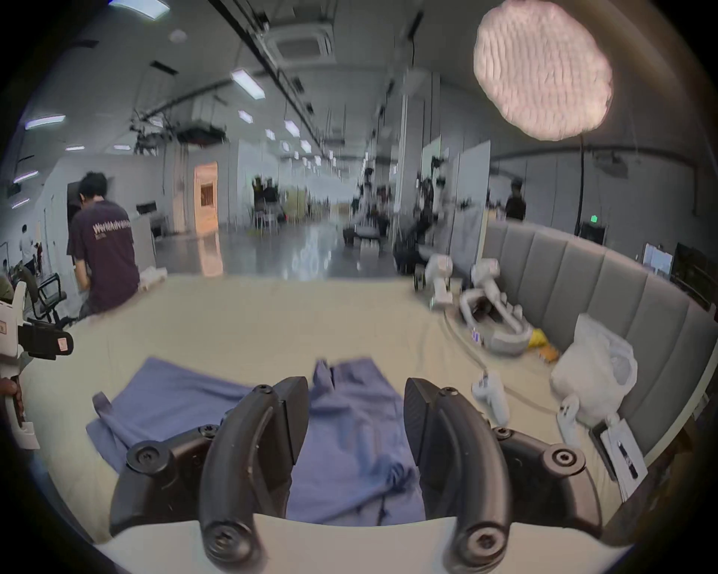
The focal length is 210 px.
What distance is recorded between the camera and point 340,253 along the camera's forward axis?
356.3 centimetres

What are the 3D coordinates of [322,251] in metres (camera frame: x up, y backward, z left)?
(0.626, -3.614, 0.638)

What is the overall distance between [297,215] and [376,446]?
22.452 feet

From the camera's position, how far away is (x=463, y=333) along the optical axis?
0.604m

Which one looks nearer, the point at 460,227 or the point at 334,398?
the point at 334,398

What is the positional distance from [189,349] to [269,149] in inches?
290.75

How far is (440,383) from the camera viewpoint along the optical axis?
0.420 meters

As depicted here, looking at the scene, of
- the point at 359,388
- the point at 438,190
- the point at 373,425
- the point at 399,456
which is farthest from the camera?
the point at 438,190

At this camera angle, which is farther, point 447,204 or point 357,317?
point 447,204

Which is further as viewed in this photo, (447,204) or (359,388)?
(447,204)

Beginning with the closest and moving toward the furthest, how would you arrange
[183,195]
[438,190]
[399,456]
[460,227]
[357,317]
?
[399,456] → [357,317] → [438,190] → [460,227] → [183,195]

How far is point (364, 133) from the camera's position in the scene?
18.886 ft

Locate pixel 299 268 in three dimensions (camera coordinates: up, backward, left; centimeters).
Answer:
(24.8, -276.4, 79.7)

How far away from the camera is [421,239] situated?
103.66 inches

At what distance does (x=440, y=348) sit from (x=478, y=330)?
14.0cm

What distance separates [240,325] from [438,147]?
3789 mm

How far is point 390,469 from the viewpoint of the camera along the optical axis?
9.38 inches

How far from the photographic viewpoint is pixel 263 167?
577.9 cm

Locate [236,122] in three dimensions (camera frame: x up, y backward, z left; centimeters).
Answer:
(540.8, -478.4, 402.2)

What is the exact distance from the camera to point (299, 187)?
6.164 metres

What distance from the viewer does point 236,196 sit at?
18.167 feet

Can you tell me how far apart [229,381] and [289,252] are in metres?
3.315

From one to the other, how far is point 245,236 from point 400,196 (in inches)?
161.71
